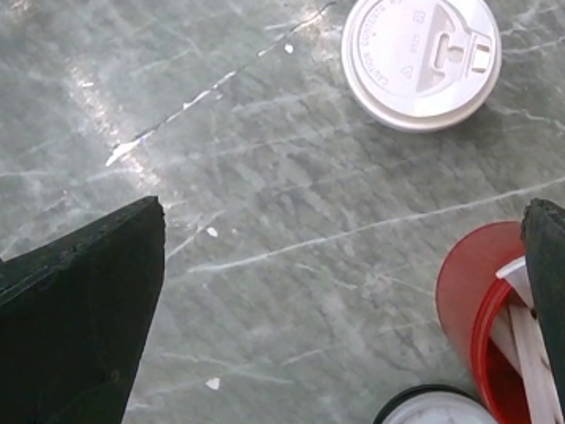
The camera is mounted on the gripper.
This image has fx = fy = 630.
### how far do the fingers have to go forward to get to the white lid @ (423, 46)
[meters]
About 0.17 meters

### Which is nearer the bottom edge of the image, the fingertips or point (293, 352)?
Point (293, 352)

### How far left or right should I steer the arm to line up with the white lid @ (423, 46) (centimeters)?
3 centimeters to the right

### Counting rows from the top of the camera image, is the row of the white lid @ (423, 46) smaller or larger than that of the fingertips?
Smaller

